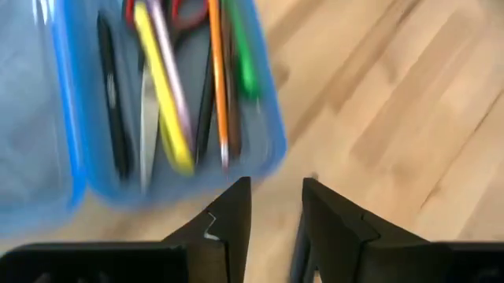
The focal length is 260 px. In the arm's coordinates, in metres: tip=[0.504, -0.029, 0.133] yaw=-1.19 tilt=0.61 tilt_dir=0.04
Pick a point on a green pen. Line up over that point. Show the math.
Green pen: at (239, 47)
Spot straight below the gripper: (236, 195)
Gap right in the image: about -0.002 m
Gap up in the image: about 0.126 m
Image right, in the arm's axes = (cos(yaw), sin(yaw)) = (cos(-1.19), sin(-1.19)) = (0.372, -0.928)
Image up, in the arm's axes = (-sin(yaw), cos(yaw)) = (0.928, 0.372)
Move = gap right * image right + gap up * image up = -0.002 * (0.372, -0.928) + 0.126 * (0.928, 0.372) = (0.116, 0.049) m
New position = tip + move = (0.504, -0.029) + (0.116, 0.049) = (0.620, 0.020) m
Distance to move = sqrt(0.116^2 + 0.049^2) = 0.126 m
Lined up to begin with (within 0.02 m)? 0.126 >= 0.02, so no
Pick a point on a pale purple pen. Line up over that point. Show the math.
Pale purple pen: at (170, 71)
Spot straight below the gripper: (236, 195)
Gap right in the image: about -0.058 m
Gap up in the image: about 0.098 m
Image right, in the arm's axes = (cos(yaw), sin(yaw)) = (cos(-1.19), sin(-1.19)) = (0.372, -0.928)
Image up, in the arm's axes = (-sin(yaw), cos(yaw)) = (0.928, 0.372)
Move = gap right * image right + gap up * image up = -0.058 * (0.372, -0.928) + 0.098 * (0.928, 0.372) = (0.069, 0.090) m
New position = tip + move = (0.504, -0.029) + (0.069, 0.090) = (0.573, 0.061) m
Distance to move = sqrt(0.069^2 + 0.090^2) = 0.113 m
Lined up to begin with (within 0.02 m)? 0.113 >= 0.02, so no
